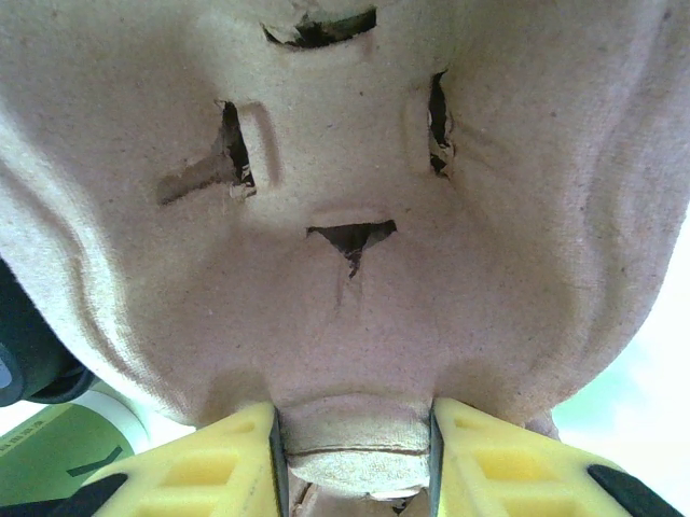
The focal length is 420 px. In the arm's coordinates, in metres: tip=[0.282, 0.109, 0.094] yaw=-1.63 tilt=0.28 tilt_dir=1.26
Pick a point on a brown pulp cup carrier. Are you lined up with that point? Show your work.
Brown pulp cup carrier: pixel (345, 215)
Where the gripper would land: (355, 423)
Offset right in the picture ≈ -0.007 m
Offset up in the picture ≈ 0.042 m
Picture right, in the arm's axes = (cos(yaw), sin(yaw)) = (cos(-1.63), sin(-1.63)) = (-0.059, -0.998)
Picture up, in the arm's axes = (-sin(yaw), cos(yaw)) = (0.998, -0.059)
Move = offset right × picture right + offset up × picture up = -0.007 × (-0.059, -0.998) + 0.042 × (0.998, -0.059) = (0.042, 0.005) m
New position = tip + move = (0.282, 0.109) + (0.042, 0.005) = (0.324, 0.114) m
Distance to move = √(0.042² + 0.005²) = 0.042 m
Lined up (within 0.02 m)? 0.042 ≥ 0.02, so no
